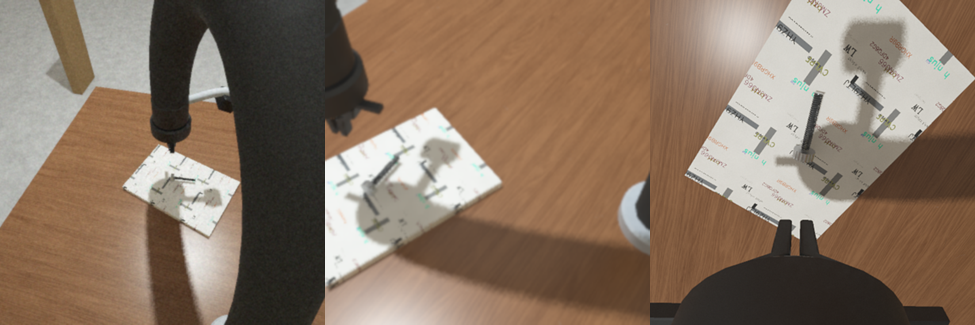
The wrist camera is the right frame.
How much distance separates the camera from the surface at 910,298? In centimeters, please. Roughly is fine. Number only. 33
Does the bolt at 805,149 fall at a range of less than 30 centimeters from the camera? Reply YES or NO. YES
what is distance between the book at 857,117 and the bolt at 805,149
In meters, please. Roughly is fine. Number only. 0.05
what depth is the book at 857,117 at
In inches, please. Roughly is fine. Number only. 8
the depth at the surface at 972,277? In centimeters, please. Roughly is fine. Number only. 32
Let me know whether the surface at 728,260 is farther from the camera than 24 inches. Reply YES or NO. NO
